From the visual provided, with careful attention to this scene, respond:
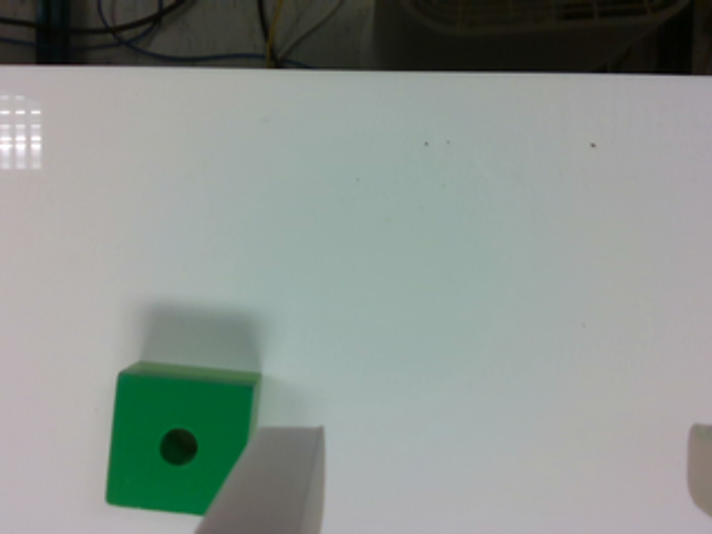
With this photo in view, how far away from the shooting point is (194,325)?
380 millimetres

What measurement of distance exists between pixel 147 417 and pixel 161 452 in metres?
0.019

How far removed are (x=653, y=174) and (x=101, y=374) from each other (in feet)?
1.058

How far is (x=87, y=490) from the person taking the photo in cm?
38.5

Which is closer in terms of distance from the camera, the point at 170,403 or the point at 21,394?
the point at 170,403

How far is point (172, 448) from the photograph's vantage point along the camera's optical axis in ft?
1.165

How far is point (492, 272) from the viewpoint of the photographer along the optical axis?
0.376 m

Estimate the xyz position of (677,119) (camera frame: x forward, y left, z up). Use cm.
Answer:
(37.3, -17.3, 8.0)

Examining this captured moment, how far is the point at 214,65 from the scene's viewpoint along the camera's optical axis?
1.383 metres

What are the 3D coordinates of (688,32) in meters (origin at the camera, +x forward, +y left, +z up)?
(1.370, -0.658, 0.465)

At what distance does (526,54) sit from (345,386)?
84.9 cm

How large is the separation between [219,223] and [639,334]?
23.9cm

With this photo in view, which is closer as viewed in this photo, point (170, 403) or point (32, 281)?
point (170, 403)

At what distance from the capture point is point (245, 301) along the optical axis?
14.93 inches

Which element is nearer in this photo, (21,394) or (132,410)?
(132,410)

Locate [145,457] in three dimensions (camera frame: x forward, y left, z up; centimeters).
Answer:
(34.6, 10.7, -9.6)

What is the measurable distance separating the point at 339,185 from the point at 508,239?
9.8 centimetres

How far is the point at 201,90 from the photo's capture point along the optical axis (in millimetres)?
377

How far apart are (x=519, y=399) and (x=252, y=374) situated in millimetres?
147

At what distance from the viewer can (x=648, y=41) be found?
55.92 inches

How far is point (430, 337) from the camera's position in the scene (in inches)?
14.86
